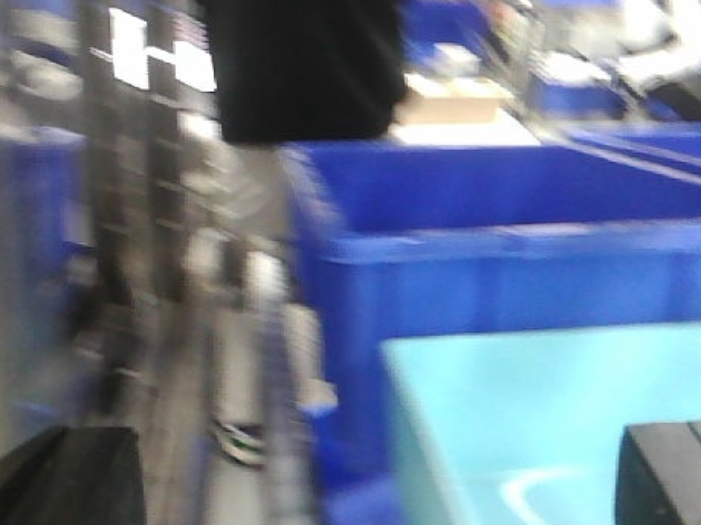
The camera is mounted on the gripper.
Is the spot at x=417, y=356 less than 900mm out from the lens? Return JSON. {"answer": true}
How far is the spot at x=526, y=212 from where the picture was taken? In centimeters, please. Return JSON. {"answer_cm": 87.4}
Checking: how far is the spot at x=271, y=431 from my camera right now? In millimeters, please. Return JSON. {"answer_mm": 598}
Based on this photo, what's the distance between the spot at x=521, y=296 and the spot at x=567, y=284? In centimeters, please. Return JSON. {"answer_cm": 3.2}
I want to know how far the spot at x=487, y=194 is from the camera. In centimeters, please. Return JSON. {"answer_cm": 86.9}
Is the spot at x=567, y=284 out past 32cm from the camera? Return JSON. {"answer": true}
